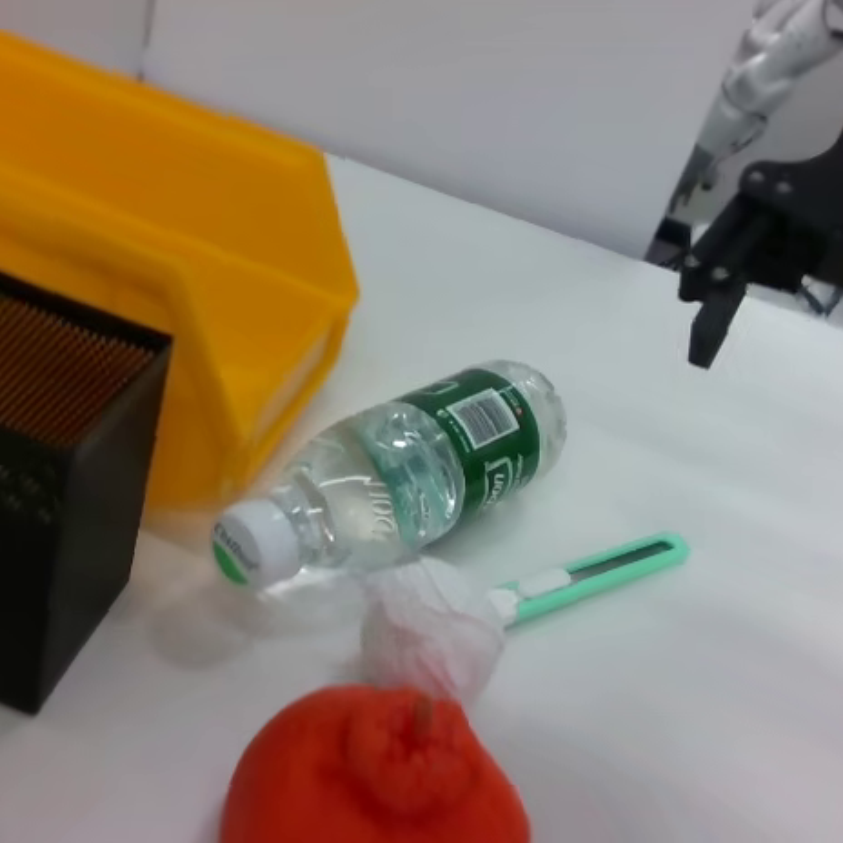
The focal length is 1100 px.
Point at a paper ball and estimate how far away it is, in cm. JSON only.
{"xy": [431, 629], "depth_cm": 36.7}
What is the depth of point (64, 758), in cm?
34.9
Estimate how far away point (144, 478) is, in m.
0.379
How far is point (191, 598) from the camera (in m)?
0.417
